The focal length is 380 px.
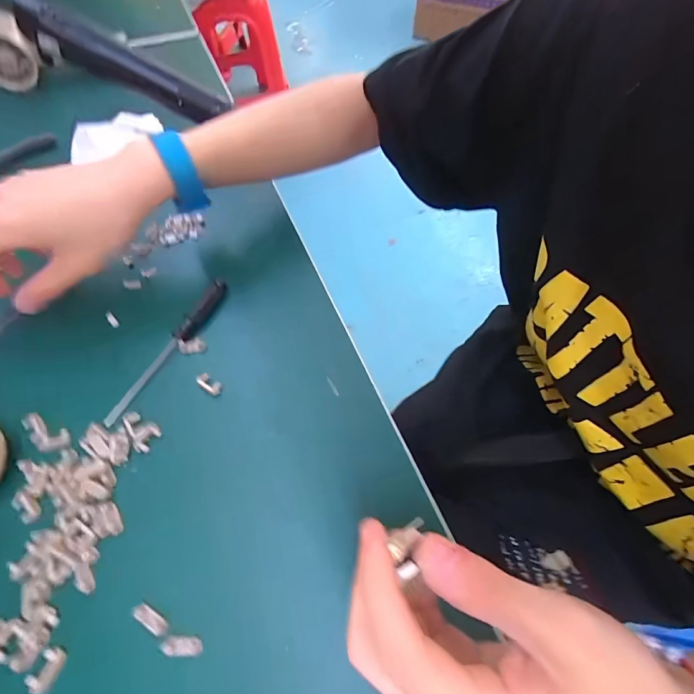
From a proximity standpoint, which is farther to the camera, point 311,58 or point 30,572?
point 311,58

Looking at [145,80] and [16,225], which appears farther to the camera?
[145,80]

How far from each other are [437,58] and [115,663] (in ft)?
1.398

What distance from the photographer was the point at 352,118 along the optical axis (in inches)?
13.40

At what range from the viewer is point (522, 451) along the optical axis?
1.115 feet

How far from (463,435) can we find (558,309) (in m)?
0.161

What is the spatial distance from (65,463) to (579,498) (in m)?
0.411

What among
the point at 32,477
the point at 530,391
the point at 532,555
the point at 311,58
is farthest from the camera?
the point at 311,58

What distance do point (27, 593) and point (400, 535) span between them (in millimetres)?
219

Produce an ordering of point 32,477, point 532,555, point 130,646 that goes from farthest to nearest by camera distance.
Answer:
point 532,555, point 32,477, point 130,646

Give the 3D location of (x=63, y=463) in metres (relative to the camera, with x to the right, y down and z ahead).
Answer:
(-0.183, 0.075, 0.245)

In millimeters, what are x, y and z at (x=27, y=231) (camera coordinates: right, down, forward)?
(-201, -73, 239)

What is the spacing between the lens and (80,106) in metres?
0.460

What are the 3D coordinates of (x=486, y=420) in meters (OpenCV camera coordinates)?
(0.132, 0.070, 0.359)

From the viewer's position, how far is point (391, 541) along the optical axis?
149 millimetres

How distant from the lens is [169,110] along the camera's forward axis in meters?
0.390

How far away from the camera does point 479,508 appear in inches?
14.15

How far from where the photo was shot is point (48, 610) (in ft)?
0.693

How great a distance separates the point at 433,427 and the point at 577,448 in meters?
0.121

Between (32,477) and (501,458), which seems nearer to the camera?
(32,477)

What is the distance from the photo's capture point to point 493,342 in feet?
1.337

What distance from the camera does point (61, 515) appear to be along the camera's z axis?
23.3 centimetres

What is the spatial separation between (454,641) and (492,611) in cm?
3.8
